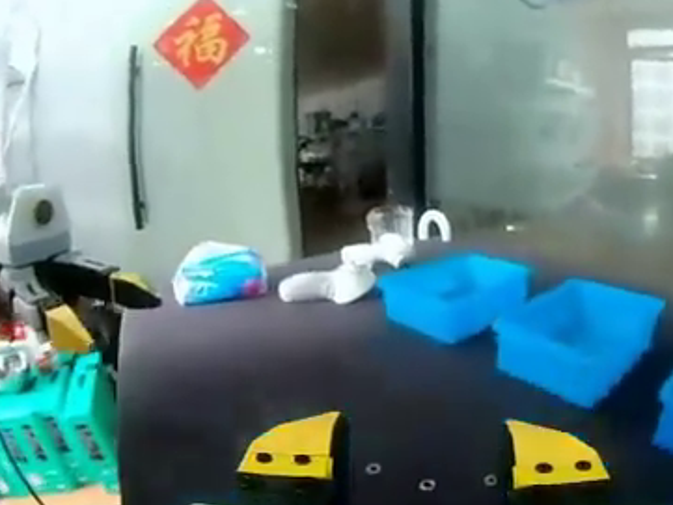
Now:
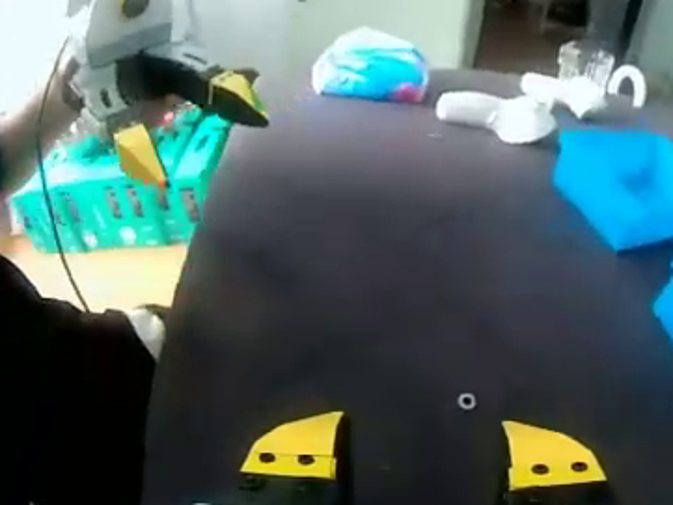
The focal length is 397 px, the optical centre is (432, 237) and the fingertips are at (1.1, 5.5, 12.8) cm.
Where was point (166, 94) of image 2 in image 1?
[76, 295]
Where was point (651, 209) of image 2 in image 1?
[471, 302]
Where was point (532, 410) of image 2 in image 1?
[434, 474]
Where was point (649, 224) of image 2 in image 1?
[473, 313]
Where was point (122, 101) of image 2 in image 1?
[44, 291]
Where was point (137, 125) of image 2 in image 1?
[63, 306]
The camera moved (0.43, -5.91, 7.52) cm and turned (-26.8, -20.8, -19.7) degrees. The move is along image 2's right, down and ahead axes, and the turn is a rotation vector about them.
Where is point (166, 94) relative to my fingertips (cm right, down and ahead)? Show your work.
In image 1: (76, 295)
Lens distortion: too large to triangulate
Estimated depth ~ 21.5 cm
Right of the camera ~ -18.3 cm
Down from the camera ~ -9.9 cm
Offset = (right, down, depth) - fingertips = (-18.3, -9.9, 21.5) - (1.1, 5.5, 12.8) = (-19.4, -15.4, 8.7) cm
If I closed now, would that point be between the fingertips? no
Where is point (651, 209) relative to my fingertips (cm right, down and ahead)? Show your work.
In image 1: (471, 302)
Lens distortion: large, but it has little effect on this depth
Without the rotation = (471, 302) rotated by (26.8, 20.8, 19.7) degrees = (638, 149)
Disparity in y = 149 - 209 = -60 px
Pixels from centre = 149 - 237 = -88 px
Depth = (focal length * move down - pixels from centre * move ahead) / disparity = (397 * (-5.91) - (-88) * 7.52) / (-60) = (-2346.27 - (-661.76)) / (-60) = -1684.51 / (-60) = 28.1 cm
Right of the camera ~ 17.4 cm
Down from the camera ~ -2.2 cm
Offset = (right, down, depth) - fingertips = (17.4, -2.2, 28.1) - (1.1, 5.5, 12.8) = (16.3, -7.7, 15.3) cm
If I closed now, would that point be between the fingertips? no
